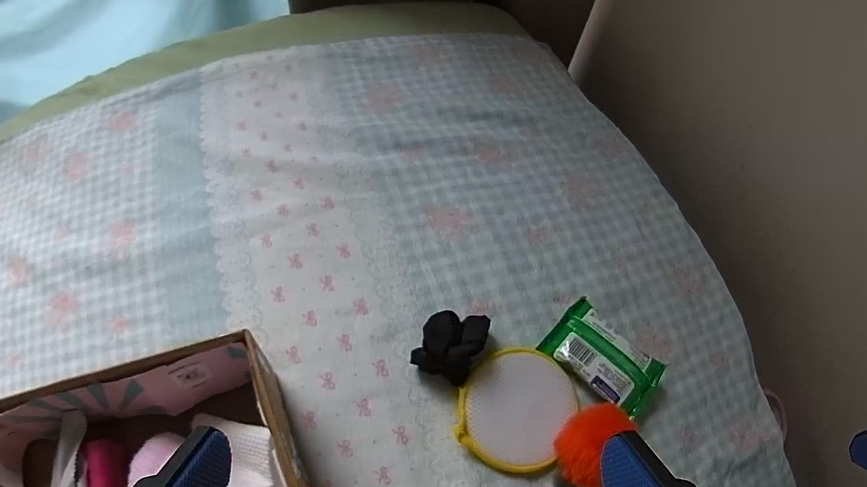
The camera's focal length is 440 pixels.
Would moving the orange pom-pom left or right bring it to the horizontal centre of the image?
left
Would a person carrying the black scrunchie over to the green wipes pack have to move it toward the right or the left side of the photo?
right
is the black scrunchie more than 10 cm across
Answer yes or no.
no
Please state whether the orange pom-pom is down or up from the green wipes pack in the image frame.
down
